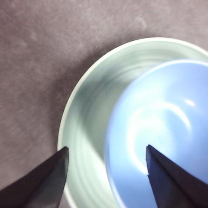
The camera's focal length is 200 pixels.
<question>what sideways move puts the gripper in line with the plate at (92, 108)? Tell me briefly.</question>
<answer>Roughly 1.6 cm left for the plate at (92, 108).</answer>
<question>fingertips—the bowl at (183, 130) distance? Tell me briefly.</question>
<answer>Around 11.5 cm to the bowl at (183, 130).</answer>
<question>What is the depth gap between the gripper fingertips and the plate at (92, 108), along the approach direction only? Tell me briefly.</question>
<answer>7.0 cm or so.</answer>
